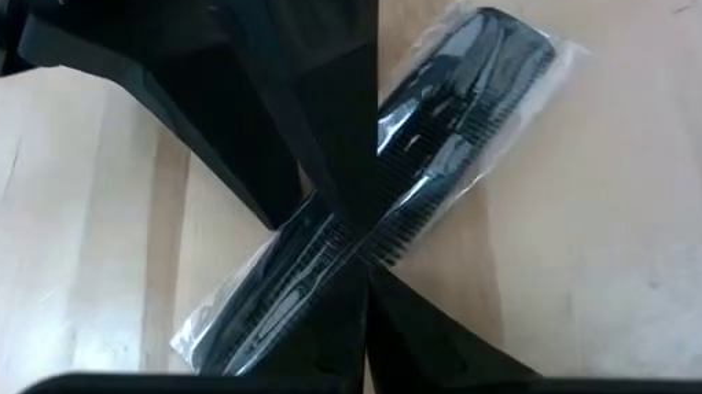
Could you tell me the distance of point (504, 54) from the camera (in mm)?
114

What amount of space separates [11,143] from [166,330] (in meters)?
0.117

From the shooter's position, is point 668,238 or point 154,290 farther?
point 154,290

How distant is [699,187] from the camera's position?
0.091m

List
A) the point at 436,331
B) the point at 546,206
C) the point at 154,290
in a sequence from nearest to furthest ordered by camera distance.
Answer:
the point at 436,331 < the point at 546,206 < the point at 154,290

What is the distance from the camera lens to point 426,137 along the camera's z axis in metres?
0.113

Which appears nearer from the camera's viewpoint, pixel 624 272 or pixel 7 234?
pixel 624 272

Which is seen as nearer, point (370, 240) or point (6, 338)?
point (370, 240)

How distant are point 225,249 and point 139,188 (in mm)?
42

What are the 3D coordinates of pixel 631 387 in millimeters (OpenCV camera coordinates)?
(22, 15, 36)

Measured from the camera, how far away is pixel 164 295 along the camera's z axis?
125 millimetres

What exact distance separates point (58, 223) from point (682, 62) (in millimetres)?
184

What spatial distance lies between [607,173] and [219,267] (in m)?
0.097

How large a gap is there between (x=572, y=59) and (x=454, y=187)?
0.041 meters

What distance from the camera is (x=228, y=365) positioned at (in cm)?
11.1

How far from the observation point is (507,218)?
101mm

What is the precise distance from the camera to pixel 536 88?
0.109 m

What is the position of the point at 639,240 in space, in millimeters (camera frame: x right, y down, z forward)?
(57, 9, 91)

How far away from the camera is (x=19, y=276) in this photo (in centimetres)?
14.6

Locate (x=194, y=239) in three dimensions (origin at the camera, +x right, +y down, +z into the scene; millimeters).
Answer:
(-46, 12, 127)

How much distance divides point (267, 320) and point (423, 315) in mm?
49

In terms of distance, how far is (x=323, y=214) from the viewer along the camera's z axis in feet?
0.381

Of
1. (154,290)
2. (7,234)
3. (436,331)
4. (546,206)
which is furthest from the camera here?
(7,234)
